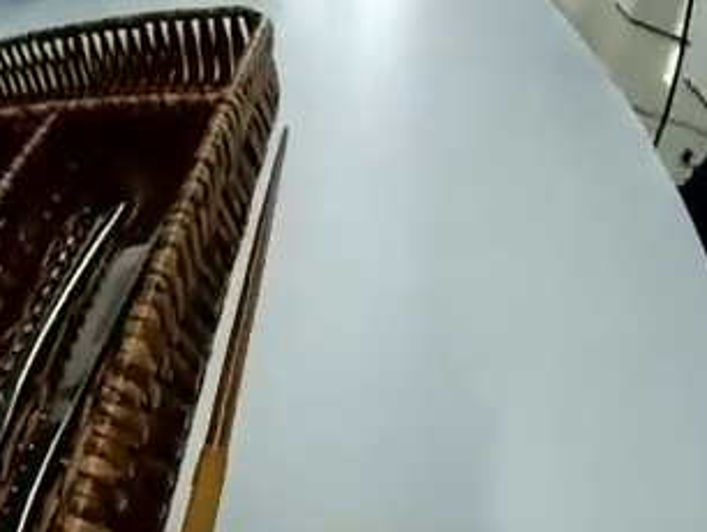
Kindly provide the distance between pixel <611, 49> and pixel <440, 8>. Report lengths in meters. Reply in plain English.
That's roughly 2.393 m.

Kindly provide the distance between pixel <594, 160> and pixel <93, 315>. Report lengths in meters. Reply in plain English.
That's roughly 0.271 m.

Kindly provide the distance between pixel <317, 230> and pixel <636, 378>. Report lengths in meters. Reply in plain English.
That's roughly 0.147 m.

